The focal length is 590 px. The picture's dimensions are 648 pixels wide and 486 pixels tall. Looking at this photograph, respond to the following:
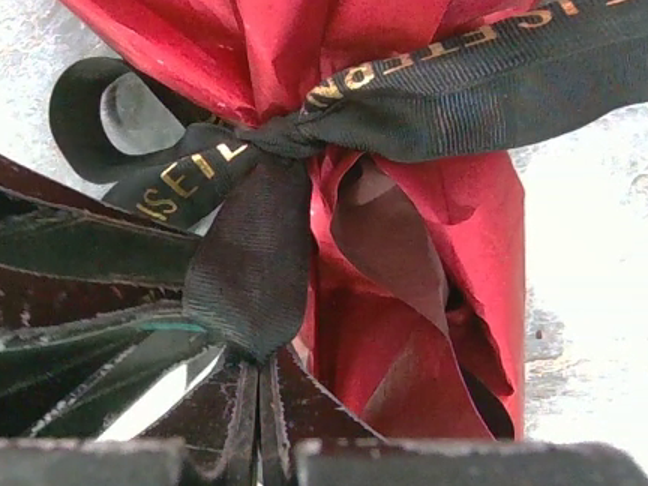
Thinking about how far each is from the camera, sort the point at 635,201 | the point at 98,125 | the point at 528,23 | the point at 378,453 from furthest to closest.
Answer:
the point at 98,125, the point at 635,201, the point at 528,23, the point at 378,453

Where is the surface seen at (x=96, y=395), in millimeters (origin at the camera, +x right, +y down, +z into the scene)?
(-47, 32, 117)

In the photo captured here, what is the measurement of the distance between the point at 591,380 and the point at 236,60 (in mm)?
146

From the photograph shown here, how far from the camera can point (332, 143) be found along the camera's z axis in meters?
0.141

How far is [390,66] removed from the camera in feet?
0.417

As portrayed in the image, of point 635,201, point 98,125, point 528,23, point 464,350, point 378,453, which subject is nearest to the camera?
point 378,453

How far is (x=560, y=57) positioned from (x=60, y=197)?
0.361 feet

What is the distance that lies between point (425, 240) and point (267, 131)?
0.047 m

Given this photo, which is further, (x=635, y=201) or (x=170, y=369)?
(x=635, y=201)

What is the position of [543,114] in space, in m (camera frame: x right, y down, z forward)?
(0.050, -0.029, 0.139)

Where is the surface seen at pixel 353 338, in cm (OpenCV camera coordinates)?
(0.7, 2.5, 15.3)

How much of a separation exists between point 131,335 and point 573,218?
0.445 feet

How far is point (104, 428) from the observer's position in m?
0.127

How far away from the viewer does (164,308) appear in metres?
0.124

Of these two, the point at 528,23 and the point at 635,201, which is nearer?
the point at 528,23

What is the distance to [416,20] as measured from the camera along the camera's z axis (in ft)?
0.431

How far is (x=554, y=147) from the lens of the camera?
7.14 inches

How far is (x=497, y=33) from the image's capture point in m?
0.123

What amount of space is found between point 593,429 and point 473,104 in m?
0.122

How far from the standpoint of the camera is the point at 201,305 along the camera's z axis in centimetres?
11.0

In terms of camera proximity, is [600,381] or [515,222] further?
[600,381]

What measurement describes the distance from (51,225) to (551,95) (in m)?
0.112

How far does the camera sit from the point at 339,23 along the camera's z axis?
13.7cm
